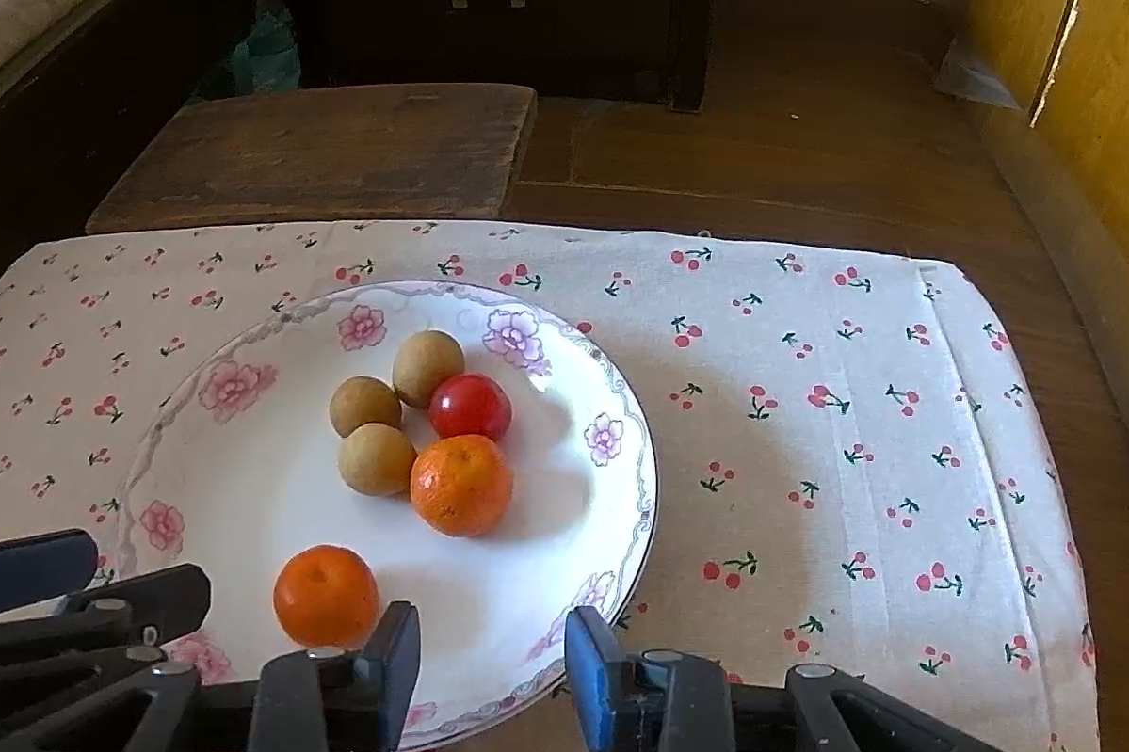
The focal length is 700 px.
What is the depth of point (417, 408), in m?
0.265
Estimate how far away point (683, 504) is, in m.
0.244
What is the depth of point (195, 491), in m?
0.247
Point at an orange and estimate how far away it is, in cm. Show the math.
Location: (459, 477)
Edges: (410, 485), (512, 485)
Apparent size = 512 - 410 = 102 px
Actual size ~ 3.3 cm
Depth = focal length * actual size / apparent size = 700 * 3.3 / 102 = 22.6 cm
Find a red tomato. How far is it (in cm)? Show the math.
Location: (470, 401)
Edges: (430, 404), (511, 408)
Apparent size = sqrt((511 - 430)**2 + (408 - 404)**2) = 81 px
Actual size ~ 2.9 cm
Depth = focal length * actual size / apparent size = 700 * 2.9 / 81 = 25.1 cm
